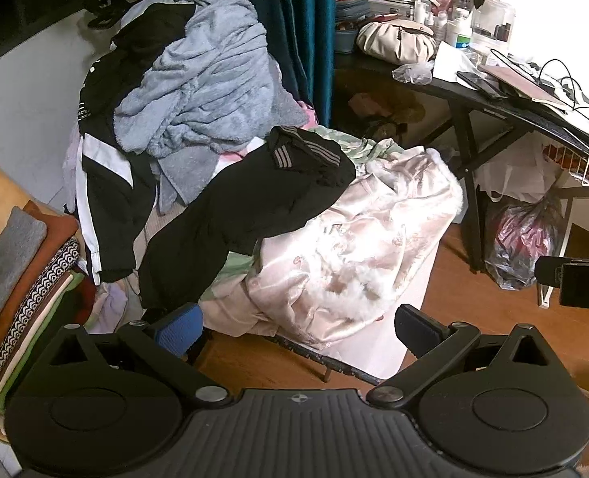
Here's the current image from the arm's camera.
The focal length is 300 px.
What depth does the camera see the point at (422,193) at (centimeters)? Its depth is about 61.2 cm.
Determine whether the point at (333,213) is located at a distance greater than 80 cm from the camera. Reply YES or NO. NO
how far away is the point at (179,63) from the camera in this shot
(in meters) 0.415 m from the camera.
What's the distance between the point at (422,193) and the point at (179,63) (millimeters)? Estimated: 546 mm.
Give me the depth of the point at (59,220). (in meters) Estimated at 0.458 m.
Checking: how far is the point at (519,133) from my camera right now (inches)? About 24.2 in from the camera.
